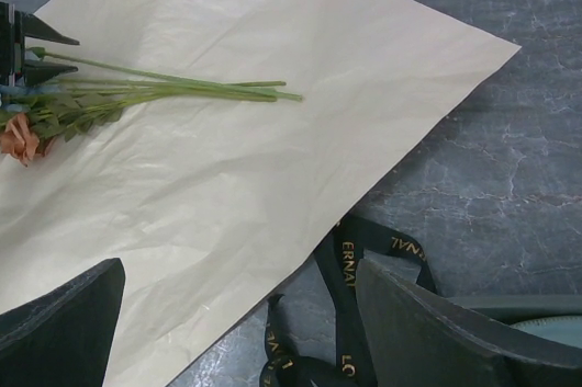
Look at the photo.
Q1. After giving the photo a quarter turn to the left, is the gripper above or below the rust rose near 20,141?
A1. above

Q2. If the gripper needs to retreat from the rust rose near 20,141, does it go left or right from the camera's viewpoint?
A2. right

